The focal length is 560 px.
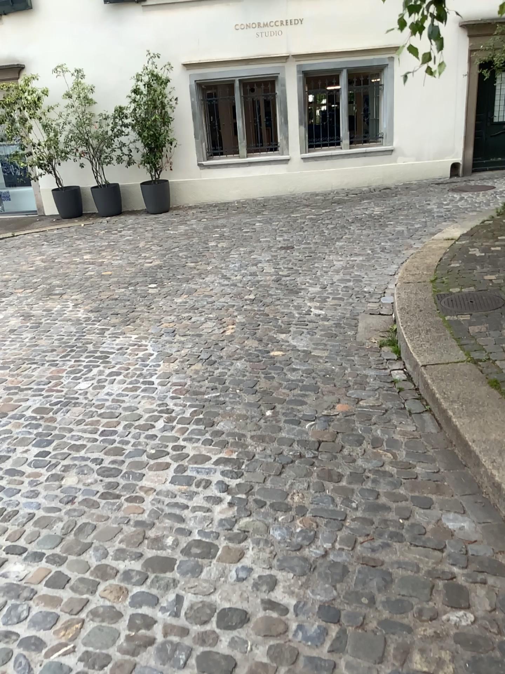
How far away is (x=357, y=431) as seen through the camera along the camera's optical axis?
9.45ft

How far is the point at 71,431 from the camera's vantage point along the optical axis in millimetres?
3156

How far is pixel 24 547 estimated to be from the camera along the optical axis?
88.7 inches

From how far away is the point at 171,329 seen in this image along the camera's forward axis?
458 cm

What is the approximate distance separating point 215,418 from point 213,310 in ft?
6.34

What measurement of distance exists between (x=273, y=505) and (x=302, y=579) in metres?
0.43

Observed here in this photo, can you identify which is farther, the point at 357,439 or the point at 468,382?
the point at 468,382

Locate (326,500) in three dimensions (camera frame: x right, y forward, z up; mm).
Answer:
(315, 2355, -718)

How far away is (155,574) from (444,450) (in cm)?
143

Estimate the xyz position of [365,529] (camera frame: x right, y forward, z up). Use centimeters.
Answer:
(44, 216, -77)

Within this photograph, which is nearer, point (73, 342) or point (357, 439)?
point (357, 439)

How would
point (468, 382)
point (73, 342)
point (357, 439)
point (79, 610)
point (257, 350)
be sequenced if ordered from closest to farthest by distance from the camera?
point (79, 610), point (357, 439), point (468, 382), point (257, 350), point (73, 342)

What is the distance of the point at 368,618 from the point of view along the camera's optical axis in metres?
1.77

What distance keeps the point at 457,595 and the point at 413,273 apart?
3.47 m

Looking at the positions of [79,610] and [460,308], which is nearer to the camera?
[79,610]

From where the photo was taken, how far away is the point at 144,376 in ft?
12.3

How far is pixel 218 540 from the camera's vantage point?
2.19 meters

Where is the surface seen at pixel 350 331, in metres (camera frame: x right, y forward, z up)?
(0.75, 4.28, -0.02)

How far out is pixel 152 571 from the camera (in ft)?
6.77

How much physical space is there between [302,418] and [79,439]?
1228 millimetres

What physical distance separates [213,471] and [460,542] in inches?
43.8

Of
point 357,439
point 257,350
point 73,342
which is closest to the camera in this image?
point 357,439

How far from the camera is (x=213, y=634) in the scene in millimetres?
1772
